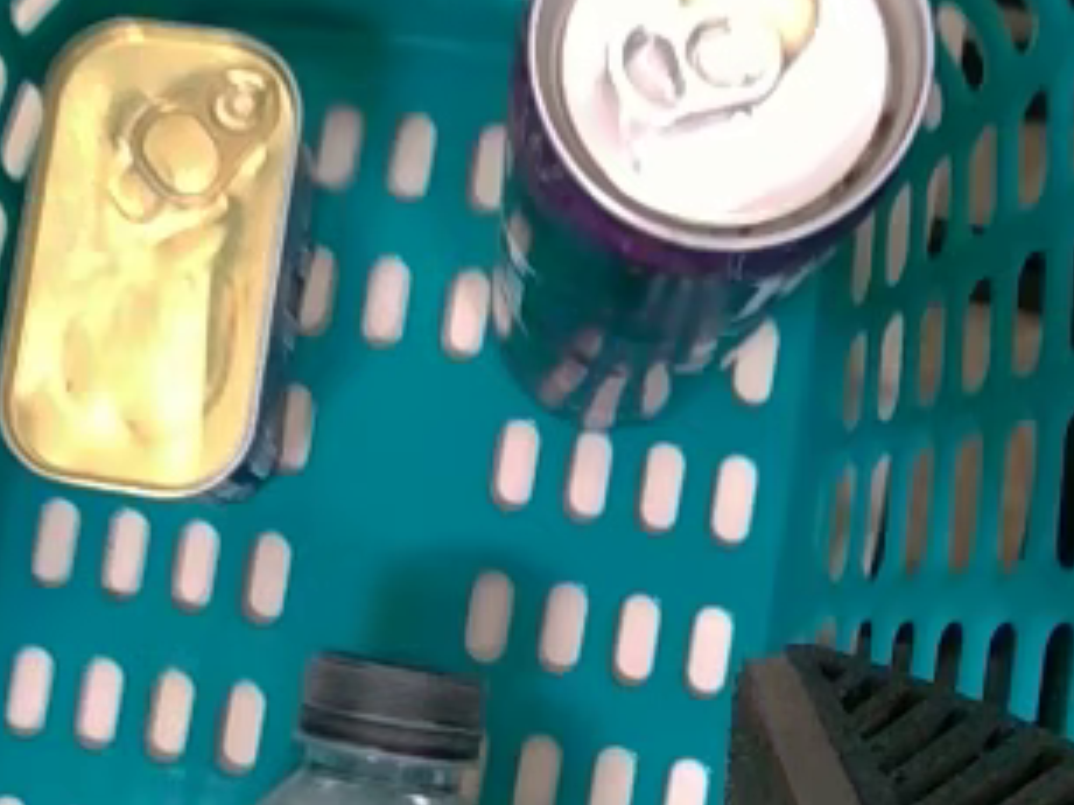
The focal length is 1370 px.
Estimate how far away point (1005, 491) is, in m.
0.23
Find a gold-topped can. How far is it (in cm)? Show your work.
Location: (162, 239)
Edges: (126, 493), (194, 25)
Apparent size = √((194 - 126)² + (493 - 25)²) = 473 px
Real size ≈ 10.2 cm
Depth = focal length × real size / apparent size = 1370 × 10.2 / 473 = 29.5 cm
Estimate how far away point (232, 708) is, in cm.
33.7
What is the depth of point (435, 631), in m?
0.34
